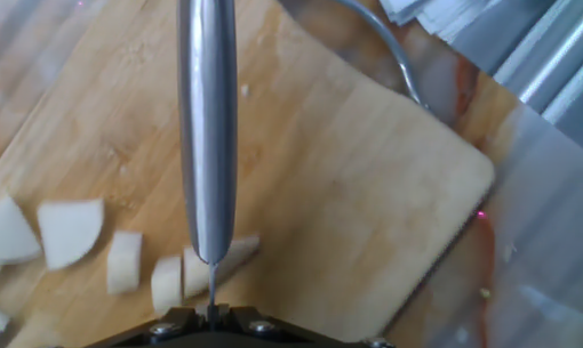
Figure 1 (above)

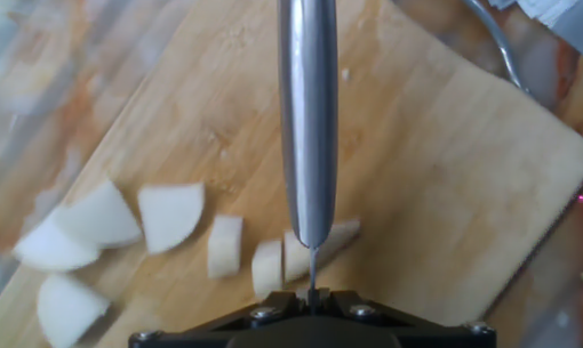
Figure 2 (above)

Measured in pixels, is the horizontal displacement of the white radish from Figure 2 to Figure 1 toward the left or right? left
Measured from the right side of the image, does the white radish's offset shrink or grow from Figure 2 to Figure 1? grow
